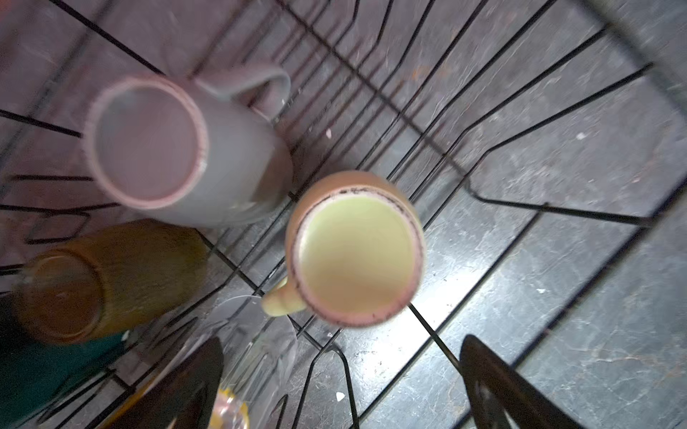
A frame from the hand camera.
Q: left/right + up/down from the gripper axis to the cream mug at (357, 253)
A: Right: 0.007 m / up: 0.028 m.
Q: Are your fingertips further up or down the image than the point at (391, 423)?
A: Up.
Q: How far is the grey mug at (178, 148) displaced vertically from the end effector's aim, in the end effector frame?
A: Up: 0.064 m.
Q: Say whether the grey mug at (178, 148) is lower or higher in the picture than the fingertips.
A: Higher.
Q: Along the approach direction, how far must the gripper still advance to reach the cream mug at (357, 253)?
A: 0.022 m.
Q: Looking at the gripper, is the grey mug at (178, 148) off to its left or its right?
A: Left.
